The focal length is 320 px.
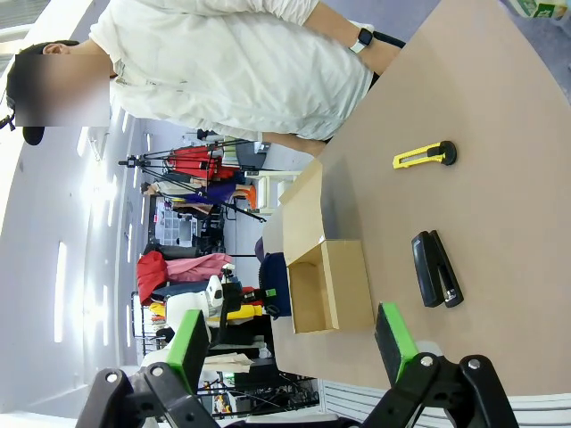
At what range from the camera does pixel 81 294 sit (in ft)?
12.60

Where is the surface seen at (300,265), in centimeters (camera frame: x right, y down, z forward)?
(3.9, 12.1, 85.7)

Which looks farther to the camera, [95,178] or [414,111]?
[95,178]

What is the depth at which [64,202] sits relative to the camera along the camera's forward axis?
3398 millimetres

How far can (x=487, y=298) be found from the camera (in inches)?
14.52

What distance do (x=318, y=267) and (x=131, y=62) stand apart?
0.70 meters

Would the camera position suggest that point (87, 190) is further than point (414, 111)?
Yes

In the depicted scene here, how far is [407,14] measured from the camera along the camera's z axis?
4.751 ft

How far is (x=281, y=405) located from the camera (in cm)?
317.0

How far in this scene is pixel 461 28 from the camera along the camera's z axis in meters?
0.38

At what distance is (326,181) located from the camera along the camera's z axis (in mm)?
829

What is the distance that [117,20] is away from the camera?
1.775ft

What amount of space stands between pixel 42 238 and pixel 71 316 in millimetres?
1243

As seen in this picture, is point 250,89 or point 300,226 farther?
point 300,226

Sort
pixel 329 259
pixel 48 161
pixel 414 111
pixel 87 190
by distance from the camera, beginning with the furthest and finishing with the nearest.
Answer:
pixel 87 190 → pixel 48 161 → pixel 329 259 → pixel 414 111

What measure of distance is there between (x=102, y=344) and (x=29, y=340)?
2.64 metres

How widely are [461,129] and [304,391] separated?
9.887 feet

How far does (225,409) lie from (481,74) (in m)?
3.81

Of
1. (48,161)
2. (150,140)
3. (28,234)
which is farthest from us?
(150,140)

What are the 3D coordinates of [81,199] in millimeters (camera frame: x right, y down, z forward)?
(-2974, -300, 4054)

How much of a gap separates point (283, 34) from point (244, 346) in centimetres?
198.3

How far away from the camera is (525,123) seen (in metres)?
0.31

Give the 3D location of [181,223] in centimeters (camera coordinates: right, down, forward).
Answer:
(-201.0, 6.7, 602.2)
